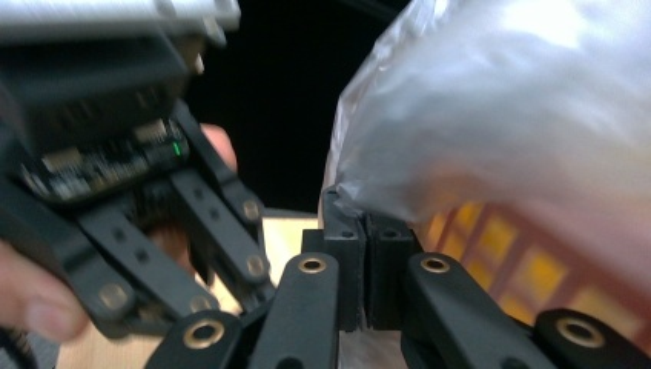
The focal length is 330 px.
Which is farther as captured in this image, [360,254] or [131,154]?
[131,154]

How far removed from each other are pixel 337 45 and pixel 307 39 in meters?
0.09

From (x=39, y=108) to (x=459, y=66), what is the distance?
0.355 feet

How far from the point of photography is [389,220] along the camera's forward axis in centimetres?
8.9

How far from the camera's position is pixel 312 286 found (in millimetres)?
64

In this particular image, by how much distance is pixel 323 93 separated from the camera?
99.5 cm

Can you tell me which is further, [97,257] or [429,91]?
[97,257]

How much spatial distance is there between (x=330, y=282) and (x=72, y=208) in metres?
0.09

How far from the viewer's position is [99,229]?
108mm

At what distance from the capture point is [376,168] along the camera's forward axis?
93mm

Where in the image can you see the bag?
(498, 139)

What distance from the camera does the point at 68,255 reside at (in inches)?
3.88

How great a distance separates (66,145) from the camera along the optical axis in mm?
106

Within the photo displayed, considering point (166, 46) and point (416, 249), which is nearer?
point (416, 249)

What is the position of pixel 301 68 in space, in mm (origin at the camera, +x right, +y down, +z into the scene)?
(-65, -327, 944)

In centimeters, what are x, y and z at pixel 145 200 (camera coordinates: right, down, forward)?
(-6.7, 0.6, 12.4)

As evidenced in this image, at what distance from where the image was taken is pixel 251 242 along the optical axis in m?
0.13

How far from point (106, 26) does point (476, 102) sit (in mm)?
100
